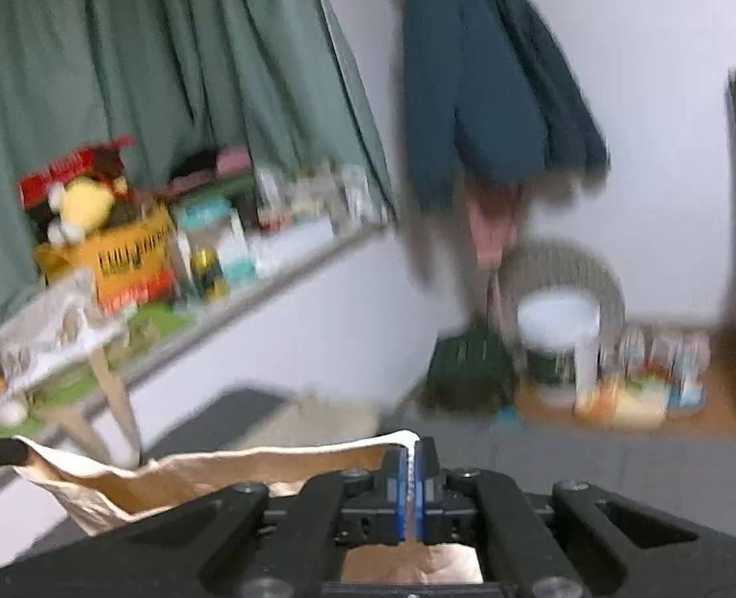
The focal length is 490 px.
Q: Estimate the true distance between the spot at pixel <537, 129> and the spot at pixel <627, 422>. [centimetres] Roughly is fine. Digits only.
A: 83
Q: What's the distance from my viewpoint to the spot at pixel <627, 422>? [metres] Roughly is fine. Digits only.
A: 1.16
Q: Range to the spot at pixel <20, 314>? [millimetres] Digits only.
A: 932
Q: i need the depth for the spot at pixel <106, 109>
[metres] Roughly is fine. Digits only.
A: 1.29
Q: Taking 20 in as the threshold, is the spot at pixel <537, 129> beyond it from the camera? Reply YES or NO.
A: YES.
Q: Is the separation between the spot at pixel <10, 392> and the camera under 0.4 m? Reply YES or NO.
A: NO.
